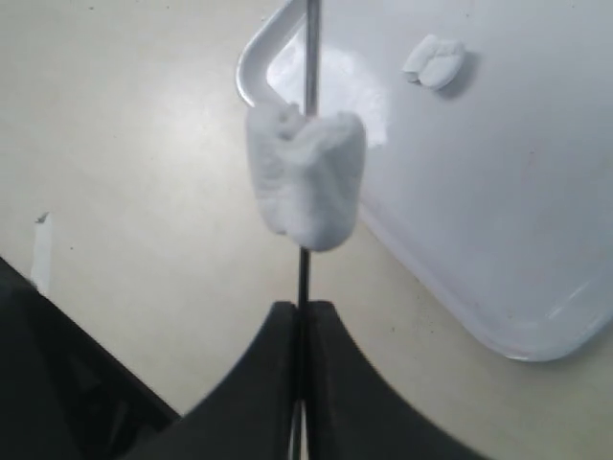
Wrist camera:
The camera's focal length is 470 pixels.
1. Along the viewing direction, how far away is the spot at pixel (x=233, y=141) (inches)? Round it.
Estimated at 13 in.
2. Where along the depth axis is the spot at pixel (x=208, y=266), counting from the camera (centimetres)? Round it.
About 31 cm from the camera.
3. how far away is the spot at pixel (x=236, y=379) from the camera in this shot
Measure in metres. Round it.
The spot at pixel (x=236, y=379) sits about 0.08 m away.
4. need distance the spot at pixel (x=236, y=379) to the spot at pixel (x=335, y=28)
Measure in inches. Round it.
About 11 in apart.
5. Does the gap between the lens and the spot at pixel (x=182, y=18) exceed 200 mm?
yes
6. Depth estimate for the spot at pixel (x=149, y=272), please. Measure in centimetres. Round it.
The depth is 33 cm.
